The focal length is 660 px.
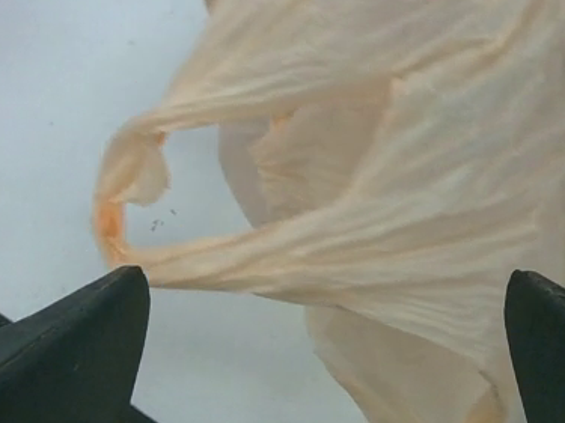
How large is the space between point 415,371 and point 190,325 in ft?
0.627

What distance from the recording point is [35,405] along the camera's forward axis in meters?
0.098

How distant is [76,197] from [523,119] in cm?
39.5

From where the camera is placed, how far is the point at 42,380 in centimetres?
9.9

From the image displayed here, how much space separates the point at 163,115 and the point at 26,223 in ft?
1.162

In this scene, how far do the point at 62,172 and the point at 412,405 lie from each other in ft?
1.210

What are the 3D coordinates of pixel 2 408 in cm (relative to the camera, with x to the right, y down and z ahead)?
(-3.6, 2.6, 8.8)

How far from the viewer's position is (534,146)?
204 mm

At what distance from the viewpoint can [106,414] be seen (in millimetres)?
127

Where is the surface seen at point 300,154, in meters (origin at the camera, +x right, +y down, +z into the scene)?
(0.008, -0.023, 0.258)

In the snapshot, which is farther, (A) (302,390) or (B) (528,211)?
(A) (302,390)

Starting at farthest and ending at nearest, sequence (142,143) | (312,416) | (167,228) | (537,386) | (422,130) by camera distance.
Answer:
1. (167,228)
2. (312,416)
3. (142,143)
4. (422,130)
5. (537,386)

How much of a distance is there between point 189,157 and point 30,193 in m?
0.146

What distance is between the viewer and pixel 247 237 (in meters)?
0.213

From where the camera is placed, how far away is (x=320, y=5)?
20.4 centimetres

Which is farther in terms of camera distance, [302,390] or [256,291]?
[302,390]

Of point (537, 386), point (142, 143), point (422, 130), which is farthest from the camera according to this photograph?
point (142, 143)

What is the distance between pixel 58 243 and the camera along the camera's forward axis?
50.7 centimetres

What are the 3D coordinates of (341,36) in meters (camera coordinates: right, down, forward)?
(0.019, -0.055, 0.203)

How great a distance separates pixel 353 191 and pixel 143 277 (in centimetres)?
7.9

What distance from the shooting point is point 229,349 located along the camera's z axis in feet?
1.336

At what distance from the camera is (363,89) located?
0.207 m

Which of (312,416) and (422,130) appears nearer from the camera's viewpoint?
(422,130)
